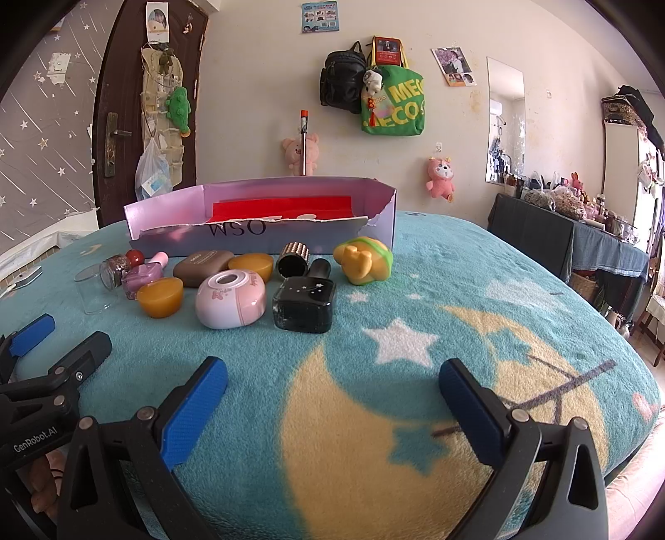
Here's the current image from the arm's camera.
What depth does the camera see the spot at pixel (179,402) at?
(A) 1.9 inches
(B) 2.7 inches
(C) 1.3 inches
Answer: (B)
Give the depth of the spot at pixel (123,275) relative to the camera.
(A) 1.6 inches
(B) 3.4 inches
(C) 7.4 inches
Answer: (C)
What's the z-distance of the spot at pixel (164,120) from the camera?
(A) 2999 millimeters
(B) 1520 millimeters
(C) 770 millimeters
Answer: (C)
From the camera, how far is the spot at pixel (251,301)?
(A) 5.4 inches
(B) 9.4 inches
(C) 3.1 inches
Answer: (A)
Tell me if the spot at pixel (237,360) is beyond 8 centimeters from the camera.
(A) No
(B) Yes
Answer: (B)
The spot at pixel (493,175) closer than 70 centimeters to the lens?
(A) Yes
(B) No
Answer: (B)
